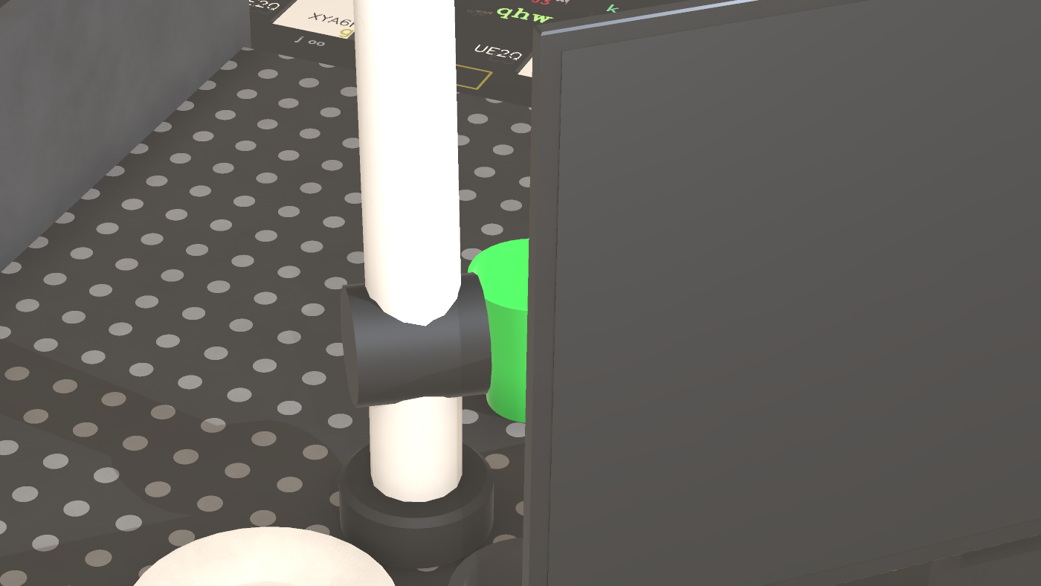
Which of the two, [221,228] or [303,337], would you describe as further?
[221,228]

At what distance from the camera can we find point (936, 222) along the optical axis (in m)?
1.09

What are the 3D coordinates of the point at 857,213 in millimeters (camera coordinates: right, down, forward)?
(143, -34, 1072)

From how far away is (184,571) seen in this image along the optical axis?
4.421ft

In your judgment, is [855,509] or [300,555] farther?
[300,555]

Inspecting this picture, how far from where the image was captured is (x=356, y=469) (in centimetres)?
138.7

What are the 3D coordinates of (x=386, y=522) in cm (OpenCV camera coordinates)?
(-7.2, 12.3, 135.4)

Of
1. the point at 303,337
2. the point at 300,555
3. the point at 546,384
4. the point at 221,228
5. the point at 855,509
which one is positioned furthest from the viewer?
the point at 221,228

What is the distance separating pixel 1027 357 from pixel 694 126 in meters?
0.23

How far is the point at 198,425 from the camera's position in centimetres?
147.8

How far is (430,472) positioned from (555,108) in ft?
1.34

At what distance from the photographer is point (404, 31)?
4.046 feet

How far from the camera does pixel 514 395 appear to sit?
147.3cm

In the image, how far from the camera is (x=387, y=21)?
1.23 metres

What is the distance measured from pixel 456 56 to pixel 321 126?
1.95 metres

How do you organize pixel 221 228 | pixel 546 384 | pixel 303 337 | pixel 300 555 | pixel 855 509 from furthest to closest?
pixel 221 228
pixel 303 337
pixel 300 555
pixel 855 509
pixel 546 384

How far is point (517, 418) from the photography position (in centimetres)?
148.4

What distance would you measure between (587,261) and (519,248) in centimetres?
45.8

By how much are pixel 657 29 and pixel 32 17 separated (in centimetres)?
69.8

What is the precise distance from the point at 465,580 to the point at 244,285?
1.240ft

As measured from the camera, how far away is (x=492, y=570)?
1313 millimetres

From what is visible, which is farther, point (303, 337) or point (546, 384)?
point (303, 337)

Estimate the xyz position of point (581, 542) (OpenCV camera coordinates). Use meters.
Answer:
(0.027, 0.110, 1.115)
